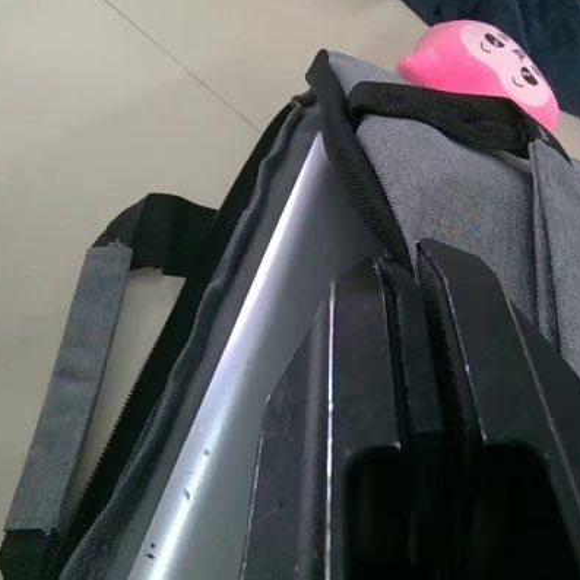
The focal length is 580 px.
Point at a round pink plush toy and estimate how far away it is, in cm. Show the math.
Position in the image: (462, 56)
Endpoints: (418, 42), (549, 88)
Apparent size = sqrt((549 - 418)**2 + (88 - 42)**2) = 139 px
True size ~ 8.3 cm
Distance from the camera = focal length * true size / apparent size = 580 * 8.3 / 139 = 34.6 cm
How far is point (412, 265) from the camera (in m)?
0.092
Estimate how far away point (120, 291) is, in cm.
20.9
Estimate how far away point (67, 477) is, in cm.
16.7
